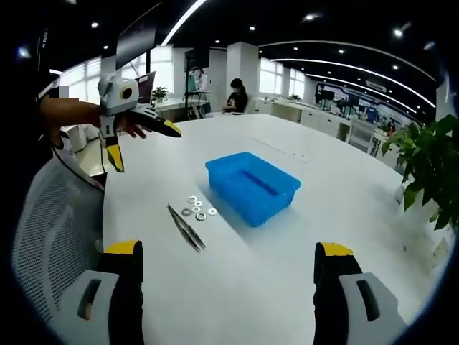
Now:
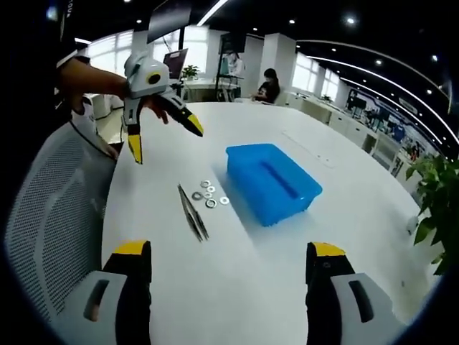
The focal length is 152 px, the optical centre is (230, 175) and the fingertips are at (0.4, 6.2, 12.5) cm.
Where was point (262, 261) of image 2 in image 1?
[258, 259]
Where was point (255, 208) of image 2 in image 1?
[242, 213]
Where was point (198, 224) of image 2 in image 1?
[193, 237]
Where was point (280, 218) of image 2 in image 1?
[267, 217]
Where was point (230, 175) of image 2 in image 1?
[214, 188]
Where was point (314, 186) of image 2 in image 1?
[293, 182]
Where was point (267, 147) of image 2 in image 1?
[244, 156]
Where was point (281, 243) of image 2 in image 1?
[272, 239]
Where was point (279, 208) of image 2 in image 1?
[264, 208]
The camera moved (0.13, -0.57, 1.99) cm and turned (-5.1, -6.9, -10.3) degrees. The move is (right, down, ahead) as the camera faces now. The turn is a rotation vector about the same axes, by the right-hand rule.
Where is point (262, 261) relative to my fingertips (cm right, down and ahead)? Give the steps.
In image 1: (258, 259)
Lens distortion: too large to triangulate
Estimated depth: about 17.9 cm
Right of the camera: about 4.2 cm
Down from the camera: about 11.6 cm
Offset = (right, down, depth) - fingertips = (4.2, 11.6, 17.9) - (0.4, 6.2, 12.5) = (3.8, 5.4, 5.4) cm
Would closing now pinch that exact spot? no
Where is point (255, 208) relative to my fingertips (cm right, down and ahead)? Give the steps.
In image 1: (242, 213)
Lens distortion: small
With the camera's turn undone = (242, 213) rotated by (5.1, 6.9, 10.3) degrees = (254, 203)
Disparity in y = 203 - 208 = -5 px, too small to triangulate
Estimated depth: about 23.6 cm
Right of the camera = (x - centre x) * depth / focal length = (255 - 230) * 23.6 / 152 = 3.9 cm
Down from the camera = (y - centre y) * depth / focal length = (208 - 175) * 23.6 / 152 = 5.1 cm
Offset = (right, down, depth) - fingertips = (3.9, 5.1, 23.6) - (0.4, 6.2, 12.5) = (3.5, -1.1, 11.1) cm
Would closing now pinch that exact spot? no
